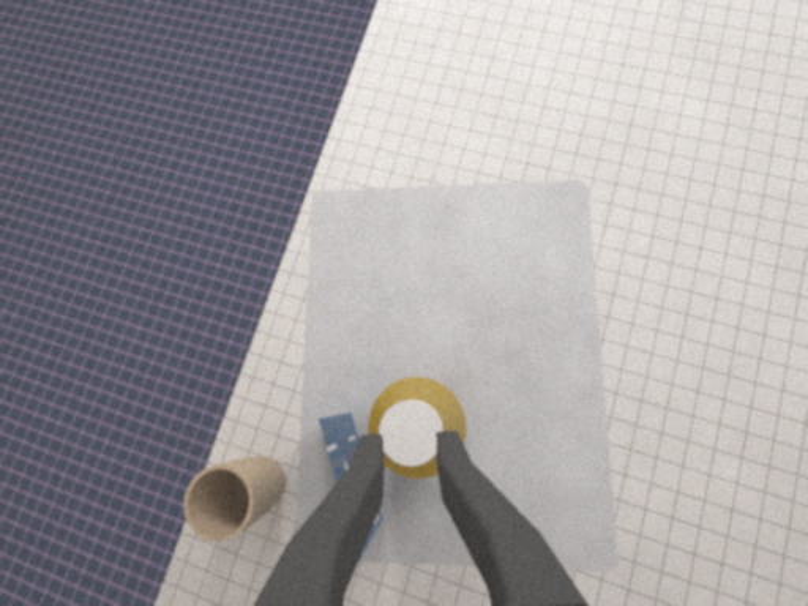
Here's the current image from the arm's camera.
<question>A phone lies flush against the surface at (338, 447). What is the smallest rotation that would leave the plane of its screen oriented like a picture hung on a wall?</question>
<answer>0 deg.</answer>
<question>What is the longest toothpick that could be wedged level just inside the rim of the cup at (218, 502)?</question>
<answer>4cm.</answer>
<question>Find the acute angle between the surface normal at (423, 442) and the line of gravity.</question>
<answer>0 deg.</answer>
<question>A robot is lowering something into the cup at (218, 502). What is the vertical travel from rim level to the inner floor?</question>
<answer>6cm.</answer>
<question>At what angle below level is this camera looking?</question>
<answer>77 deg.</answer>
